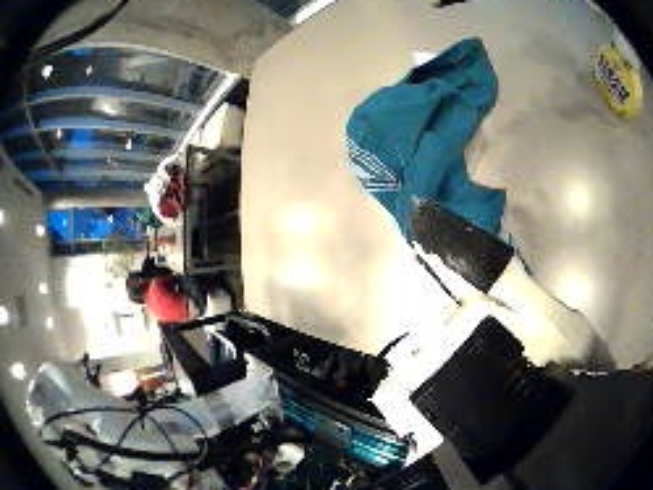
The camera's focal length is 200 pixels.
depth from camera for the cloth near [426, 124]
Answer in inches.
7.1 inches
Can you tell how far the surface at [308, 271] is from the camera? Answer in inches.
16.3 inches
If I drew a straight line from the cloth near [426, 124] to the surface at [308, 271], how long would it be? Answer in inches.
13.1 inches
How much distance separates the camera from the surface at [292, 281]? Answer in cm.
44.4 centimetres
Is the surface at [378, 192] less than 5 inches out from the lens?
no
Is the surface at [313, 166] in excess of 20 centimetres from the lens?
yes
